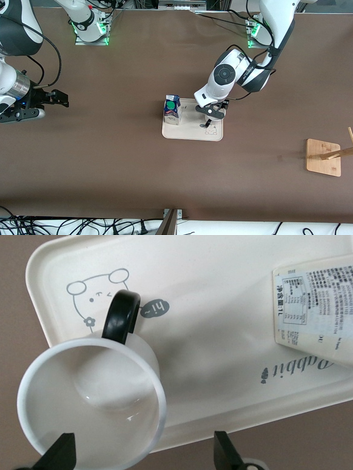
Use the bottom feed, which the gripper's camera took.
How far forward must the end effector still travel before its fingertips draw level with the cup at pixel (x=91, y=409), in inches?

2 inches

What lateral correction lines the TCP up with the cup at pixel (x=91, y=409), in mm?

left by 52 millimeters

